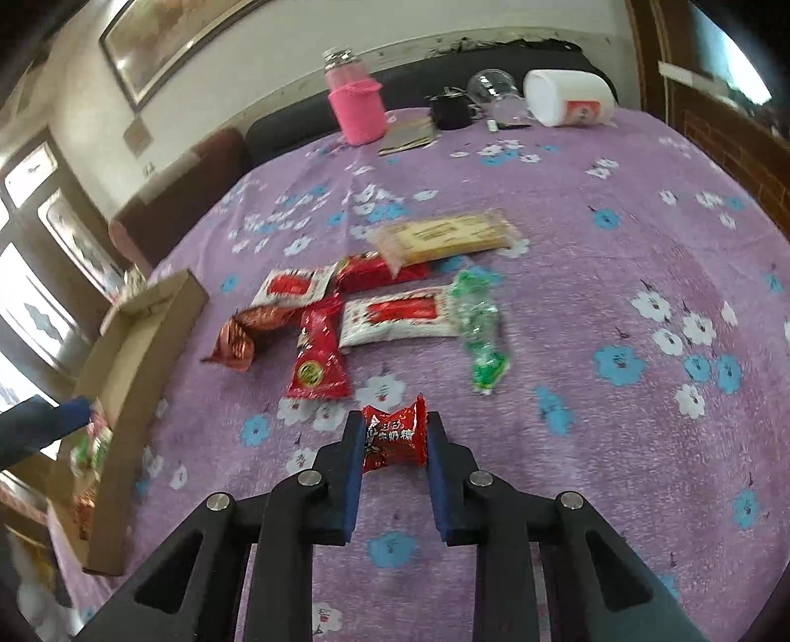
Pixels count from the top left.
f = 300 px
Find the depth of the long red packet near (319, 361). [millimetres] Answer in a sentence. The z-distance from the camera to the long red packet near (319, 361) is 158 mm.
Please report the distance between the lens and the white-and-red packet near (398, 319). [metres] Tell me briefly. The depth of the white-and-red packet near (398, 319) is 0.162 m.
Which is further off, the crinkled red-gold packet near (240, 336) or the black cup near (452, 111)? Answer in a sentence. For the crinkled red-gold packet near (240, 336) versus the black cup near (452, 111), the deeper object is the black cup.
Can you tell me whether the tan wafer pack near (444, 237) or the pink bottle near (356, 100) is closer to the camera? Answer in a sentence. Comparing the tan wafer pack near (444, 237) and the pink bottle near (356, 100), the smaller distance from the camera belongs to the tan wafer pack.
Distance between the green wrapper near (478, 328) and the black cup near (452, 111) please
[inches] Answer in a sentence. The Euclidean distance from the green wrapper near (478, 328) to the black cup near (452, 111) measures 15.1 in.
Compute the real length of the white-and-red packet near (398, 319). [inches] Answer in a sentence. The overall length of the white-and-red packet near (398, 319) works out to 2.4 in.
